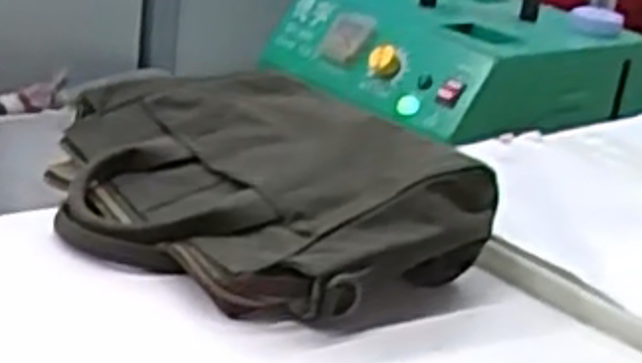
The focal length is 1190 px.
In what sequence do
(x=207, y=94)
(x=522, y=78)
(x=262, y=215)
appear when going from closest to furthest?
(x=262, y=215), (x=207, y=94), (x=522, y=78)

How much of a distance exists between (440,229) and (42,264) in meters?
0.241

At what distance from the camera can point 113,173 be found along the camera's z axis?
2.625ft

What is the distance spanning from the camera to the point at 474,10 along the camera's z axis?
4.691 feet

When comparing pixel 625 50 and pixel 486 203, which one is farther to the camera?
pixel 625 50

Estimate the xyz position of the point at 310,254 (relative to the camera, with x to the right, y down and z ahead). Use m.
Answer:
(-0.006, 0.043, 0.697)

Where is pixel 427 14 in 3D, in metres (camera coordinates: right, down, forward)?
(0.119, -0.188, 1.354)

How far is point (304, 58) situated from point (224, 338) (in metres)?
0.694

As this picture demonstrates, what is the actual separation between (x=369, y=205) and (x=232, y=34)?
81.8 cm

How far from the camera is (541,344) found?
71.7 cm

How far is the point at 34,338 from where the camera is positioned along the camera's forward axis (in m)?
0.684

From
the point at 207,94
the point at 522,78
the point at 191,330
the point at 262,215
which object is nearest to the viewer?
the point at 191,330

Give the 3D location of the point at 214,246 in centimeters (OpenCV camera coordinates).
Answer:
(-6.4, 4.0, 72.1)

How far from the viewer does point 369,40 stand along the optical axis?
1297 mm

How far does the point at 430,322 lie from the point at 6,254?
0.261 m

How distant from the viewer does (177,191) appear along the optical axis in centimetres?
78.5

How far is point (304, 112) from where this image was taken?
886 mm

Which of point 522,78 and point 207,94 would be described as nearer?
point 207,94

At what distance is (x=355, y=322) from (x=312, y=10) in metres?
0.722

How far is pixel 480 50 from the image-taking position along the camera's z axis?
1.248 m

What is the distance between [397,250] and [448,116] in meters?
0.517

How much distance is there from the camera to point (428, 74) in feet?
4.039

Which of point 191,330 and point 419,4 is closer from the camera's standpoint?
point 191,330
